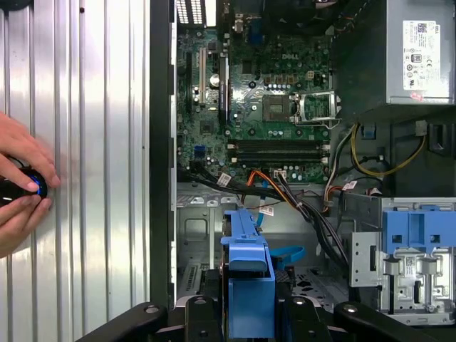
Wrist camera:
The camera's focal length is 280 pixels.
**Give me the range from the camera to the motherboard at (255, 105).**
45cm

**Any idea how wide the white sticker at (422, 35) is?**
4cm

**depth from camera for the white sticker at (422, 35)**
31cm

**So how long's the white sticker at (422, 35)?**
8cm

